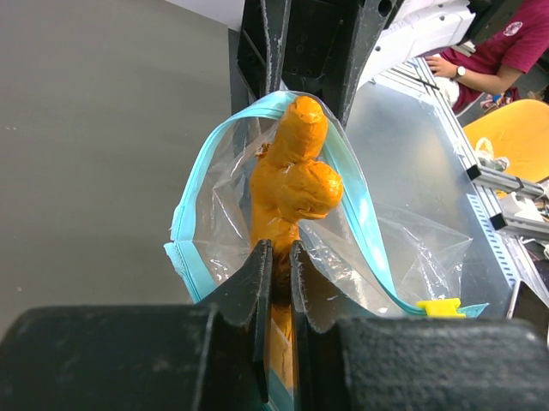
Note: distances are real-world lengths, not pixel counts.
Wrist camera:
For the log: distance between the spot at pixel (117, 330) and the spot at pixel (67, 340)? 0.2 in
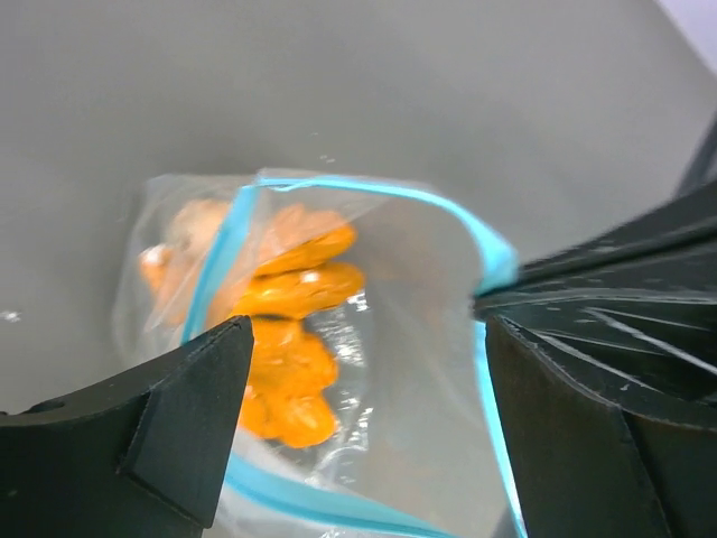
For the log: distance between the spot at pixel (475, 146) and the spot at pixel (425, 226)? 2.9 in
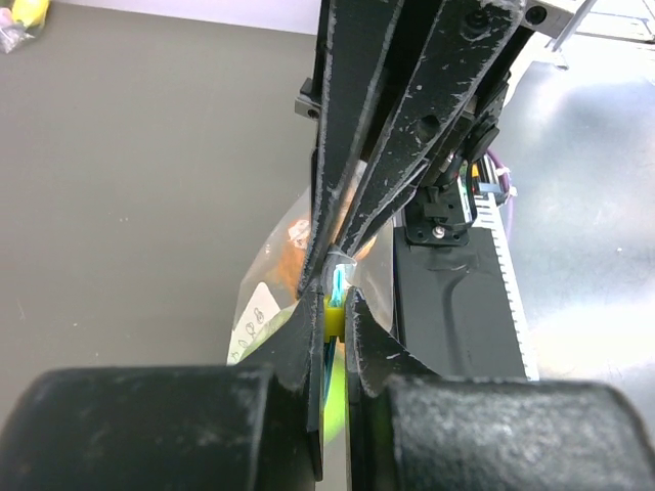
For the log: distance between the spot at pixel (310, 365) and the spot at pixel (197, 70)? 21.1 in
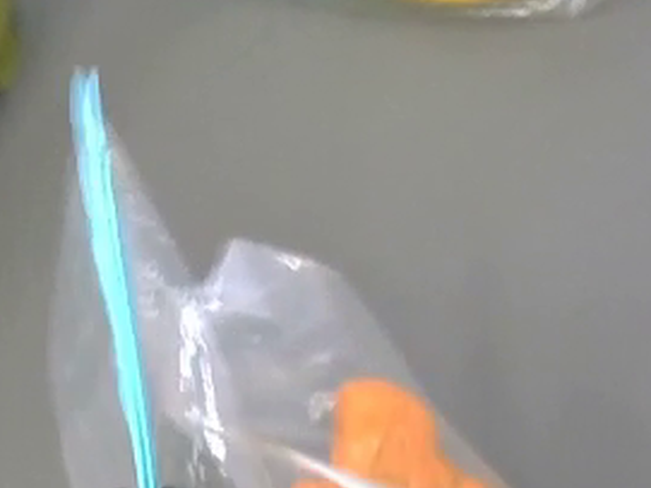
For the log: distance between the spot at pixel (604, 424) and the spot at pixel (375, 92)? 7.1 in
